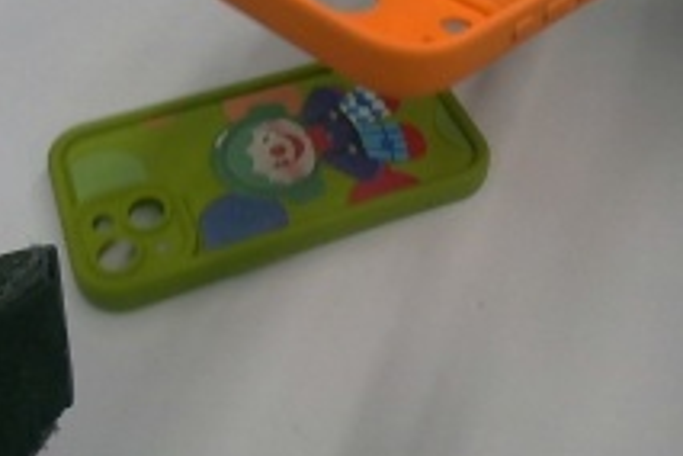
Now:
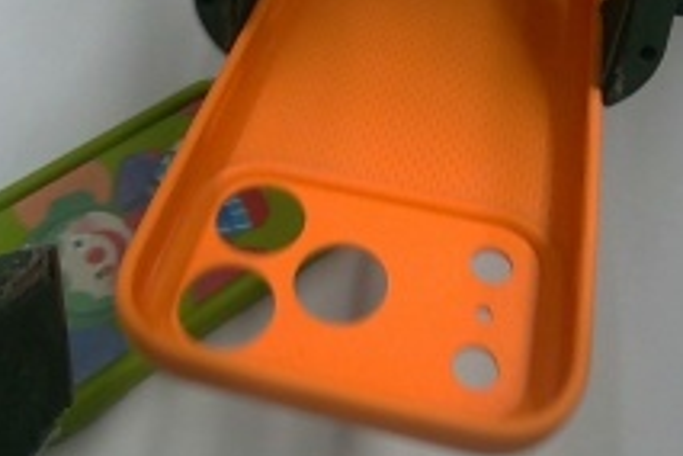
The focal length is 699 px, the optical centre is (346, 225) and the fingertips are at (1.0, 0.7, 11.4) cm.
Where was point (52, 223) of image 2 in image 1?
[250, 120]
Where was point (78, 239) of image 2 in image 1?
[266, 135]
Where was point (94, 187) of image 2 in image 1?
[287, 103]
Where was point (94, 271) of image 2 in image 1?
[274, 162]
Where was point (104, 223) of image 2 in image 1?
[289, 129]
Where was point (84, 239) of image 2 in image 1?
[271, 136]
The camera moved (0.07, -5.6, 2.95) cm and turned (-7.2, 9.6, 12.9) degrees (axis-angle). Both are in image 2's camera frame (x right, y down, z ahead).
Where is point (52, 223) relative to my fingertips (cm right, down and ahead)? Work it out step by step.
Same point in image 1: (250, 120)
Lens distortion: small
Without the rotation = (250, 120) rotated by (7.2, -9.6, -12.9) degrees = (90, 62)
Disparity in y = 62 - 223 = -161 px
Pixels from centre = 62 - 225 = -163 px
Depth = (focal length * move down - pixels from centre * move ahead) / disparity = (699 * (-5.6) - (-163) * 2.95) / (-161) = (-3914.4 - (-480.85)) / (-161) = -3433.55 / (-161) = 21.3 cm
Right of the camera = (x - centre x) * depth / focal length = (52 - 346) * 21.3 / 699 = -9.0 cm
Down from the camera = (y - centre y) * depth / focal length = (223 - 225) * 21.3 / 699 = -0.1 cm
From the fingertips = (right, down, depth) - fingertips = (-9.0, -0.1, 21.3) - (1.0, 0.7, 11.4) = (-10.0, -0.8, 9.9) cm
Between the fingers? no
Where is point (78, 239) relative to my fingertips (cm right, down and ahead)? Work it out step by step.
Same point in image 1: (266, 135)
Lens distortion: small
Without the rotation = (266, 135) rotated by (7.2, -9.6, -12.9) degrees = (112, 75)
Disparity in y = 75 - 239 = -164 px
Pixels from centre = 75 - 225 = -150 px
Depth = (focal length * move down - pixels from centre * move ahead) / disparity = (699 * (-5.6) - (-150) * 2.95) / (-164) = (-3914.4 - (-442.5)) / (-164) = -3471.9 / (-164) = 21.2 cm
Right of the camera = (x - centre x) * depth / focal length = (78 - 346) * 21.2 / 699 = -8.1 cm
Down from the camera = (y - centre y) * depth / focal length = (239 - 225) * 21.2 / 699 = 0.4 cm
From the fingertips = (right, down, depth) - fingertips = (-8.1, 0.4, 21.2) - (1.0, 0.7, 11.4) = (-9.1, -0.3, 9.8) cm
Between the fingers? no
